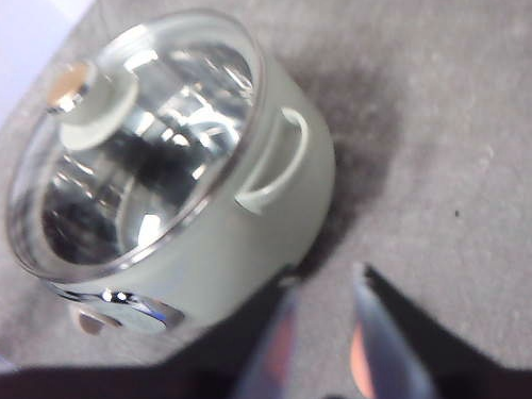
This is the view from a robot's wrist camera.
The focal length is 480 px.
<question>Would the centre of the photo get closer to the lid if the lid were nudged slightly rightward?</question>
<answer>Yes.</answer>
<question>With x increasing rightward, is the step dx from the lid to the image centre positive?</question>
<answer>Yes.</answer>
